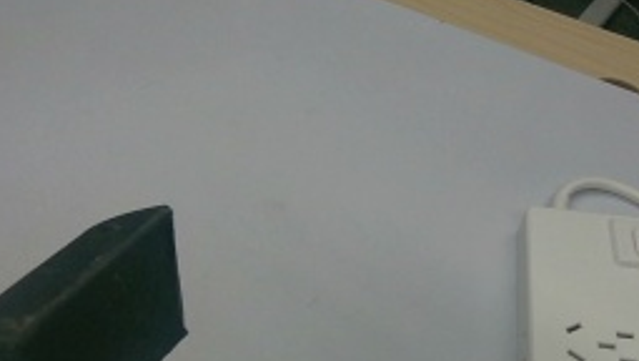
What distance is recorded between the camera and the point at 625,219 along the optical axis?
0.898ft

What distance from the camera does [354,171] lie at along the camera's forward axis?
0.343 m

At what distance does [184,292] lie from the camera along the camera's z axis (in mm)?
298

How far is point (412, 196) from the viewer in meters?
0.326

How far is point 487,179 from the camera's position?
1.083ft

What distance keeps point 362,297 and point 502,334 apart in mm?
74

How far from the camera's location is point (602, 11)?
1519mm

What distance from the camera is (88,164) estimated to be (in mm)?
364

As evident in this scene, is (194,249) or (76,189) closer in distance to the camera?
(194,249)

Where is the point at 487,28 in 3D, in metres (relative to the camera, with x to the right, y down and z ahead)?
(0.149, -0.134, 0.468)

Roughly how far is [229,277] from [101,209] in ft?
0.310

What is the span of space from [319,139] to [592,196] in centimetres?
17.6

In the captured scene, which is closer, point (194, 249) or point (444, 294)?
point (444, 294)

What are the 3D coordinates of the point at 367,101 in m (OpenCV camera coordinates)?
(0.035, -0.056, 0.384)

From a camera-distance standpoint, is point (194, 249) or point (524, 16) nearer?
point (194, 249)

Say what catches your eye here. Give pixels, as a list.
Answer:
- white cord (605, 184)

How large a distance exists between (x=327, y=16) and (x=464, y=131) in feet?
0.545

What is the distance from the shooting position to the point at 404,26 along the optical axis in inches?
17.26
